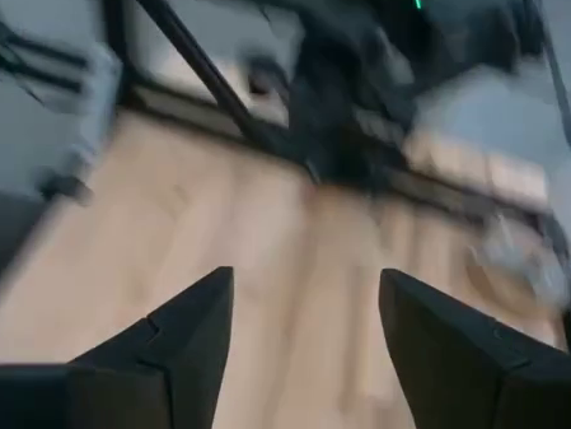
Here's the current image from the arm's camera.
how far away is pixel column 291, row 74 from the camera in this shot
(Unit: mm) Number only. 382
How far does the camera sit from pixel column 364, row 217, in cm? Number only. 61.4
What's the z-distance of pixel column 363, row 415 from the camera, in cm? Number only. 46.6
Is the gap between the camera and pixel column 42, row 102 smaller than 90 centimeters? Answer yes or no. yes
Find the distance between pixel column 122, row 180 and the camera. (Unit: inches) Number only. 21.8
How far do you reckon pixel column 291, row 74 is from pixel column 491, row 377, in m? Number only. 0.356
